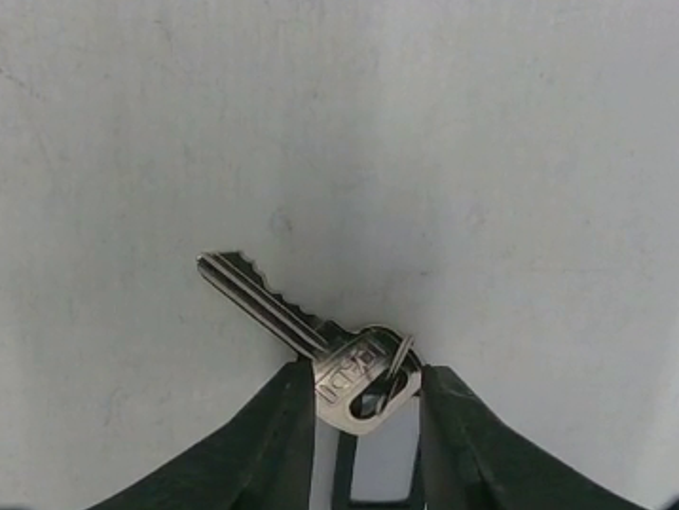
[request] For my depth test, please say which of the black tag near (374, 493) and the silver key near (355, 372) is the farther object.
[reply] the black tag
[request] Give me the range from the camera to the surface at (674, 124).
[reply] 5.8 inches
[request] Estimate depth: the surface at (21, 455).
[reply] 6.1 inches
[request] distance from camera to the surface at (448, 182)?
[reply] 5.7 inches
